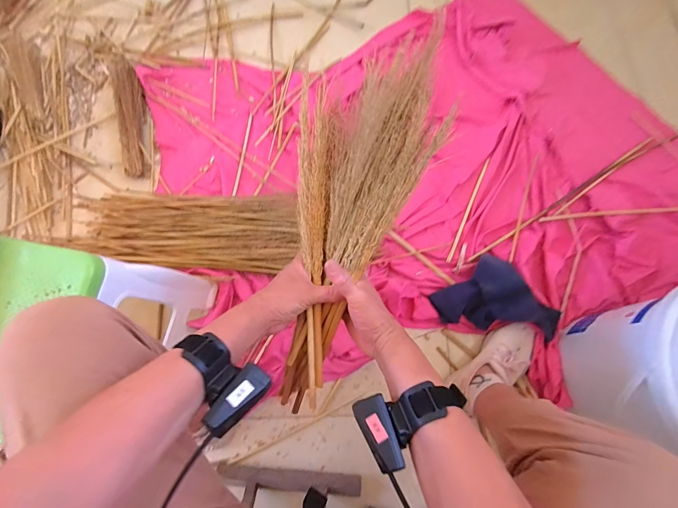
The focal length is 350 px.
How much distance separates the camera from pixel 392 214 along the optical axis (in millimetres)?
409

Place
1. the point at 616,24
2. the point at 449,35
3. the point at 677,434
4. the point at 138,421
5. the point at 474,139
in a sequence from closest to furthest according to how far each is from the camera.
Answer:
the point at 138,421 < the point at 677,434 < the point at 474,139 < the point at 449,35 < the point at 616,24

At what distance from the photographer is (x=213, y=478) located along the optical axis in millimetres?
406

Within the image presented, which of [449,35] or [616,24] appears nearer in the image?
[449,35]

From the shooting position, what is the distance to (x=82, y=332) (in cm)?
34.0

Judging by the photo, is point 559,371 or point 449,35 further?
point 449,35

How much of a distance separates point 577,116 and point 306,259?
32.33 inches

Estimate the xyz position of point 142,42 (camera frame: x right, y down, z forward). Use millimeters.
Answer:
(-553, -597, 981)

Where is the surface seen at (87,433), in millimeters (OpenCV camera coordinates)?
(-183, 131, 253)

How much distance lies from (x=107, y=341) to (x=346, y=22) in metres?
1.011

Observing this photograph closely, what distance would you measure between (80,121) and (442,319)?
1032mm

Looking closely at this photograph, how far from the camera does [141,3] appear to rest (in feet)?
3.387

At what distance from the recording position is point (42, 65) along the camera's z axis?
938 millimetres

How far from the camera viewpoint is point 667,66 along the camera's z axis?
3.296 ft

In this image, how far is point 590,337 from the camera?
0.633 m

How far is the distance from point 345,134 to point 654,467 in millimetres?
433

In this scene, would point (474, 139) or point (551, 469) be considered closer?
point (551, 469)

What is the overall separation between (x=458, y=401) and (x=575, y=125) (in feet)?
2.683

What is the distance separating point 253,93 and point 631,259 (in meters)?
0.969

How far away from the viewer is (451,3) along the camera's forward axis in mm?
971

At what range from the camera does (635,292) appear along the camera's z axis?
71.2 cm

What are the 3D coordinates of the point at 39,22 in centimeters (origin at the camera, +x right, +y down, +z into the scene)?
(-85.8, -66.2, 99.7)

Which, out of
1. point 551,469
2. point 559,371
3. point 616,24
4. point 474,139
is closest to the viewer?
point 551,469
